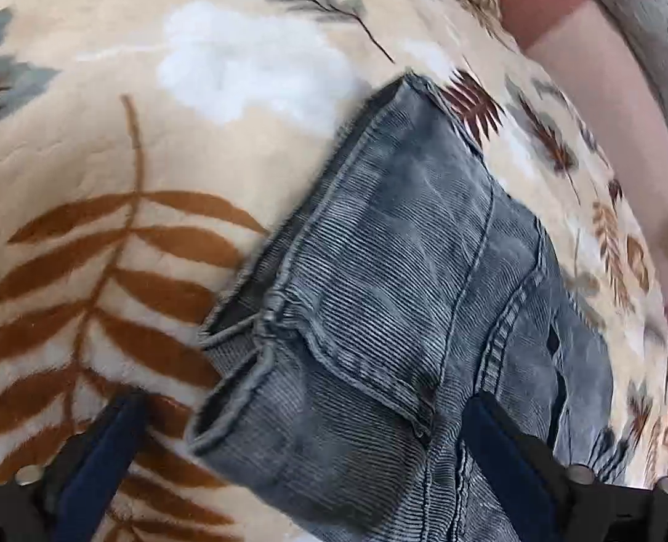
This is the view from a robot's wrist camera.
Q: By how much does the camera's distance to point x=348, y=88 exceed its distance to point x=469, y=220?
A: How much farther point x=348, y=88 is than point x=469, y=220 from the camera: 30 mm.
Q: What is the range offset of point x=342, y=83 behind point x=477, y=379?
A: The front-to-back separation from point x=477, y=379 back to point x=342, y=83 is 48 mm.
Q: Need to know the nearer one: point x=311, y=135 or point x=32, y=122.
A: Between point x=311, y=135 and point x=32, y=122, the one more in the foreground is point x=32, y=122.
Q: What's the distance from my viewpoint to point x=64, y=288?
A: Point x=64, y=288 is at a depth of 95 mm.
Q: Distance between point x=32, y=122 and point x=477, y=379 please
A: Point x=32, y=122 and point x=477, y=379 sit about 195 mm from each other.
